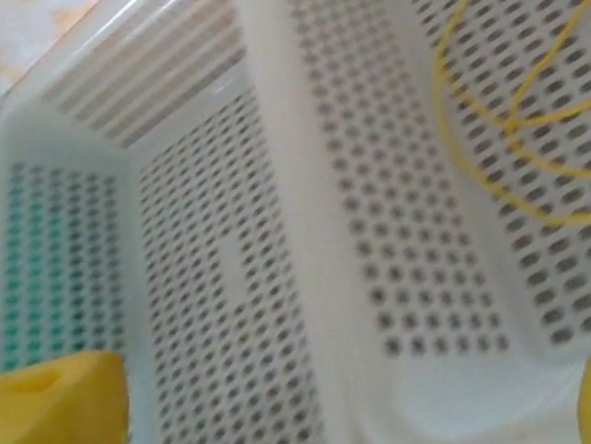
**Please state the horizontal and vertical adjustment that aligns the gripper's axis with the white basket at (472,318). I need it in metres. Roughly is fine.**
right: 0.05 m, down: 0.13 m

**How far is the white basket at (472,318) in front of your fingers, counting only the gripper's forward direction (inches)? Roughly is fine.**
6 in

